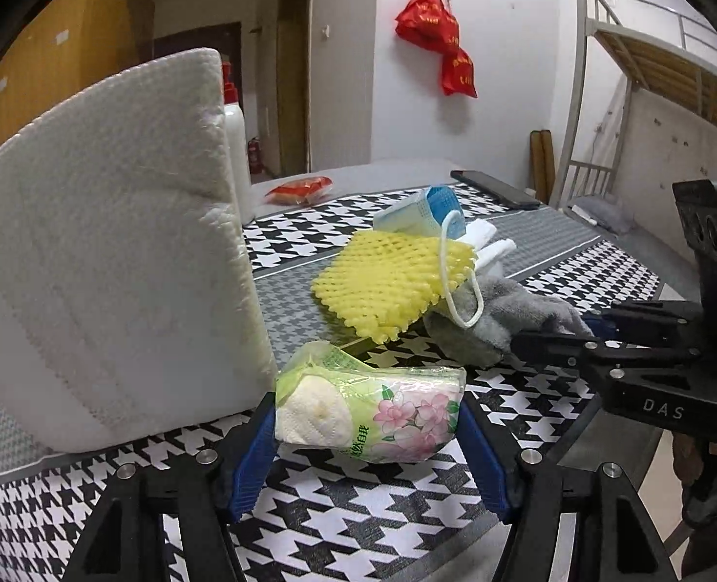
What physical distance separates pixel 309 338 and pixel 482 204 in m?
0.341

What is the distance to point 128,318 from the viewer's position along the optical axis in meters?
0.088

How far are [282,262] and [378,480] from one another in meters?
0.202

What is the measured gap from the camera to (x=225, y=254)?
0.096 meters

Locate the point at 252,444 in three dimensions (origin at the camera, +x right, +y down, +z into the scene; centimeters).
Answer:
(-3.3, 4.7, 8.0)

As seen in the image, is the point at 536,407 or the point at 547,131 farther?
the point at 547,131

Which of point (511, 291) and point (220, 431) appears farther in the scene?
point (511, 291)

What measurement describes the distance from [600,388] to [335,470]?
0.418ft

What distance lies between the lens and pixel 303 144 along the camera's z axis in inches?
99.51

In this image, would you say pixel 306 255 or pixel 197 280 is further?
pixel 306 255

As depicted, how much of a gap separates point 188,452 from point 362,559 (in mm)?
102

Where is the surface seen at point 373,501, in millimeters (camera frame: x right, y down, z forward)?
(6, 93, 110)

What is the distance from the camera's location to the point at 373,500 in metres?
0.111

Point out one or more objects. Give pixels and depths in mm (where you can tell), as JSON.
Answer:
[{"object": "white foam box", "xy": [102, 290]}, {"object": "green flowered tissue pack", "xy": [371, 412], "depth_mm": 103}, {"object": "yellow foam net", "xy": [390, 280]}]

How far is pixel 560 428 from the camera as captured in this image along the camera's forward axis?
131mm

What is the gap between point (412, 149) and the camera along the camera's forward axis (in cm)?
141.4

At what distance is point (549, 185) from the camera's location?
189.9cm

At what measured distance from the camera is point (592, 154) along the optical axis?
5.017 ft
